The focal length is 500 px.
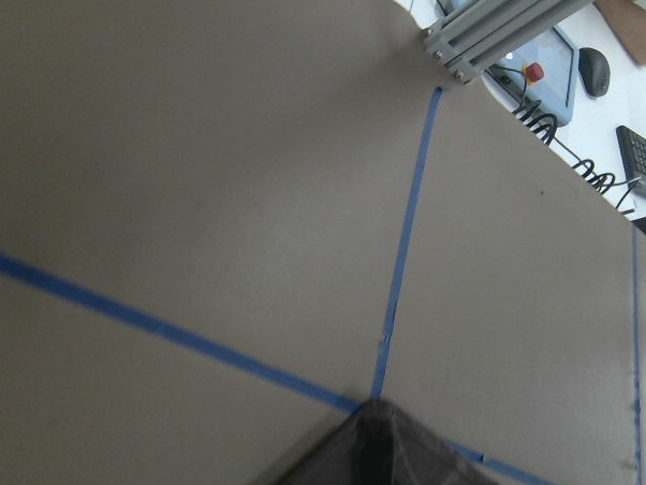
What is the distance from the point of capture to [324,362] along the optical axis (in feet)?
1.216

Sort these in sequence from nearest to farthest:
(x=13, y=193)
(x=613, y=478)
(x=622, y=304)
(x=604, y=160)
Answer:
1. (x=13, y=193)
2. (x=613, y=478)
3. (x=622, y=304)
4. (x=604, y=160)

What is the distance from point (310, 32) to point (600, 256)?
1.586 ft

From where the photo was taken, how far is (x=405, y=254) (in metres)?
0.450

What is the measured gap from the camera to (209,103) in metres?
0.375

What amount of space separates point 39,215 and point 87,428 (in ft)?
0.405

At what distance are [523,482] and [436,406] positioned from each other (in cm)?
12.7

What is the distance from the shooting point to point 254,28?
42.2 centimetres

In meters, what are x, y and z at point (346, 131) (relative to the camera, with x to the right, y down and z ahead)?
(0.021, -0.100, 0.449)

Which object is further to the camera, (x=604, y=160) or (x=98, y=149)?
(x=604, y=160)

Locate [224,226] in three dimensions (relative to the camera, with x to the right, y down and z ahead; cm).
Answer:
(-6.9, -1.1, 35.4)

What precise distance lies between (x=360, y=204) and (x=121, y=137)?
19.9 centimetres

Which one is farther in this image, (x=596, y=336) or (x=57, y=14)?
(x=596, y=336)

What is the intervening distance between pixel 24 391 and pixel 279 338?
0.158 meters

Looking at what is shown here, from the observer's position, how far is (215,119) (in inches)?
14.74

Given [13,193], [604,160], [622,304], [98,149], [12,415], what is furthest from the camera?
[604,160]

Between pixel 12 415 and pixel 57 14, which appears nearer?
pixel 12 415

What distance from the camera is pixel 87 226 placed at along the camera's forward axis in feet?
0.987

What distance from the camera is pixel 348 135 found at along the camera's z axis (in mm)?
449

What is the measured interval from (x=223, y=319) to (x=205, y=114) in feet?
0.500

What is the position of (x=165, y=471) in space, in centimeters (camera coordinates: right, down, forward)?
(-9.1, 13.3, 28.8)

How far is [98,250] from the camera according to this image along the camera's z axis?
0.986ft

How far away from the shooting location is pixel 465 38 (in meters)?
0.488
